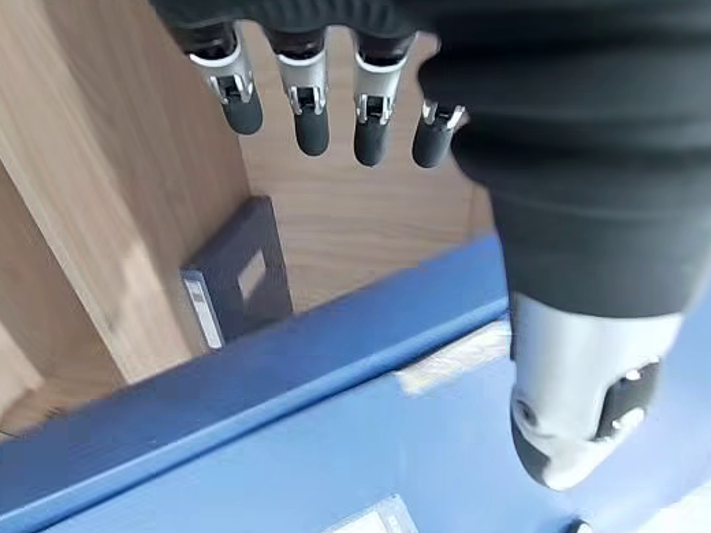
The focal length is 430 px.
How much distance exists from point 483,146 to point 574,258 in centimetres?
2.2

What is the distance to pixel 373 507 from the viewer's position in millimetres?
170

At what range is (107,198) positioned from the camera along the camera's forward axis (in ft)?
1.389

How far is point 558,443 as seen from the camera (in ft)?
0.338

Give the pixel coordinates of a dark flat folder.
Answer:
(242, 276)

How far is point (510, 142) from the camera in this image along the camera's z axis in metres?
0.063

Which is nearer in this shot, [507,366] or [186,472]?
[186,472]

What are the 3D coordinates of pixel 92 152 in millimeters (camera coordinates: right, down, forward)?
(-251, -109, 401)

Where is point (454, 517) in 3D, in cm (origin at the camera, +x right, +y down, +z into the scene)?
(4.6, 11.6, 19.9)

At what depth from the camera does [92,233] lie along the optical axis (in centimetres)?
40.9

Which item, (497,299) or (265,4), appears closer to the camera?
(265,4)

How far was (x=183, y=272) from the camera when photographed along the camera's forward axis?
1.784 feet

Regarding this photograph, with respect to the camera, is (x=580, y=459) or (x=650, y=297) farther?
(x=580, y=459)

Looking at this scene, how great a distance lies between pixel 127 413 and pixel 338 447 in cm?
6.9

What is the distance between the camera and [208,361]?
0.137 meters

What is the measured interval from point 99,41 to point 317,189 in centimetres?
34.4

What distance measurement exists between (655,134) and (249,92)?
15.1cm

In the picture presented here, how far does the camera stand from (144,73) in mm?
454
